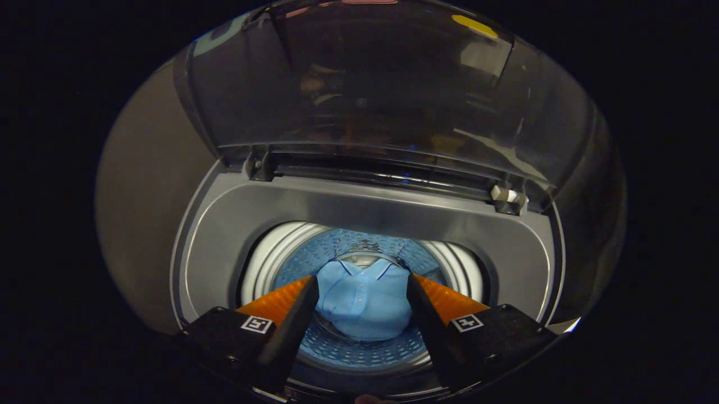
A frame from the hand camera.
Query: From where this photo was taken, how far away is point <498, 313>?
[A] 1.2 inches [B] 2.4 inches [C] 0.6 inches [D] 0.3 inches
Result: [B]
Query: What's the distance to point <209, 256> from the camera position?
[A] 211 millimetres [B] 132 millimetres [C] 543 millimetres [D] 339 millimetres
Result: [B]
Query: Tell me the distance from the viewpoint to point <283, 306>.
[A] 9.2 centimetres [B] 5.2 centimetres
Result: [A]
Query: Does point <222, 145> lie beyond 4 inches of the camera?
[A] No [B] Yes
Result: [B]
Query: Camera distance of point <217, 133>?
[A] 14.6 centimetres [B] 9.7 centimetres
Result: [A]
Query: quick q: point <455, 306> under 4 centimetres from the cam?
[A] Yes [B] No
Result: [B]
